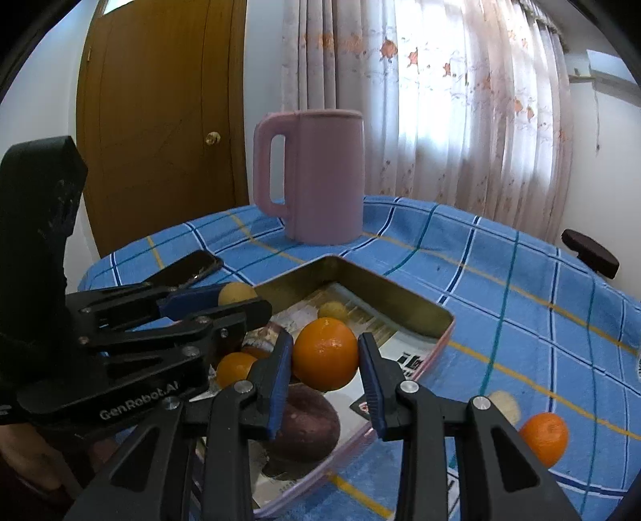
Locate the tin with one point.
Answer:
(401, 291)

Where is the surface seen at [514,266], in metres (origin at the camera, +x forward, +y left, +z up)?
(0.279, -0.278, 0.014)

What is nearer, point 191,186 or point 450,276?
point 450,276

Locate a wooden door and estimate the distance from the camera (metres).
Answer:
(160, 120), 0.659 metres

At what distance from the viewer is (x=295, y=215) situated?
1.245 feet

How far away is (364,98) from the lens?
2.570 feet

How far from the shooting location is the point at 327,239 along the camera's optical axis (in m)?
0.385

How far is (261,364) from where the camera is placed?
9.1 cm

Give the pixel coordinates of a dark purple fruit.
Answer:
[307,425]

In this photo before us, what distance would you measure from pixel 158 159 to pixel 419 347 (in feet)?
3.446

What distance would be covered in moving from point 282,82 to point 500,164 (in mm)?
1240

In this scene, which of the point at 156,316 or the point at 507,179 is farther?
the point at 507,179

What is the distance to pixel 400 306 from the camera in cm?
21.7

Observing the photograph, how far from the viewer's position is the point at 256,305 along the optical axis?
0.440 ft

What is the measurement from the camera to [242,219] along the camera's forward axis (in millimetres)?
425

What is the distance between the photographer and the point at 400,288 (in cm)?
21.0

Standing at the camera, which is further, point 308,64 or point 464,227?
point 308,64

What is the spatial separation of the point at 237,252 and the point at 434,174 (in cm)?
107.2

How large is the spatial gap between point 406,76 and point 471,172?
0.614 meters

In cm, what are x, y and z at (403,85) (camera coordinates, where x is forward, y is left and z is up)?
(78.1, -34.3, 81.8)
